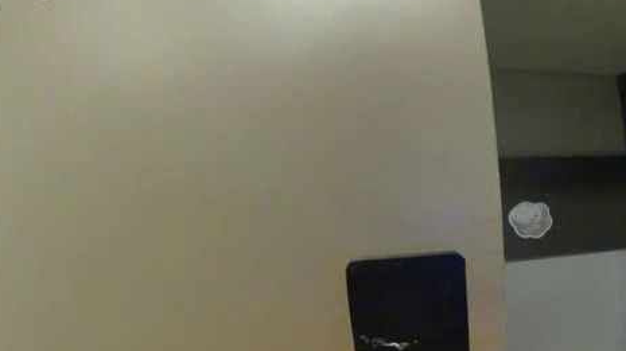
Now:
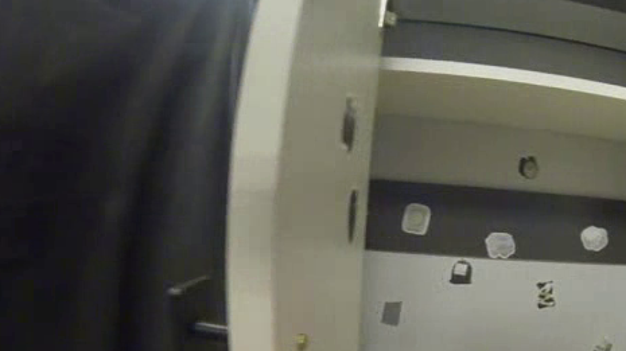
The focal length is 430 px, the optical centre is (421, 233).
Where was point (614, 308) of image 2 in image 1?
[582, 316]
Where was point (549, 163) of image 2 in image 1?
hidden
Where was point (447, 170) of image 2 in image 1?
hidden
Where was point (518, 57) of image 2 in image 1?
out of view
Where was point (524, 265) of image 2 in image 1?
hidden
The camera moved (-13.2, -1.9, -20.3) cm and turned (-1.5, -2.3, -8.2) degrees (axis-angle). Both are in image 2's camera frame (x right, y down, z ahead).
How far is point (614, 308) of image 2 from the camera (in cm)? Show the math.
Match in image 1: (582, 316)
Lens distortion: too large to triangulate
Depth by eye ≈ 63.5 cm
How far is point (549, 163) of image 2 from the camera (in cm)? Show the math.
Match in image 1: hidden, so can't triangulate
Depth by eye ≈ 60.6 cm
